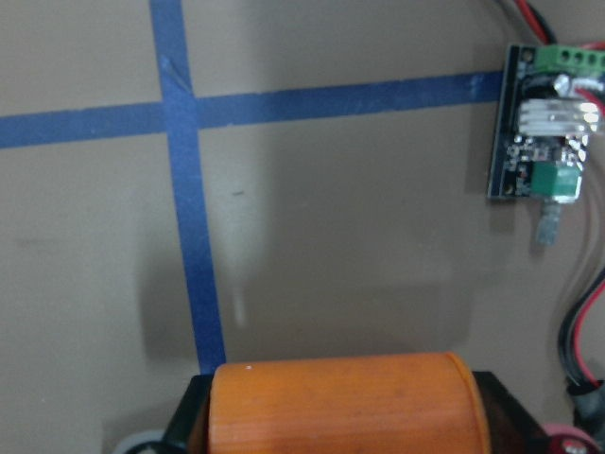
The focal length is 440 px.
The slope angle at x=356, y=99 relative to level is 0 deg.
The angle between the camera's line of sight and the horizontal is 79 deg.
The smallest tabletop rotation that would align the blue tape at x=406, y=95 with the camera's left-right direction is 6 deg.
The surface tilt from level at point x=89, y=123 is 0 deg.
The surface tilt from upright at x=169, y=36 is 90 deg.
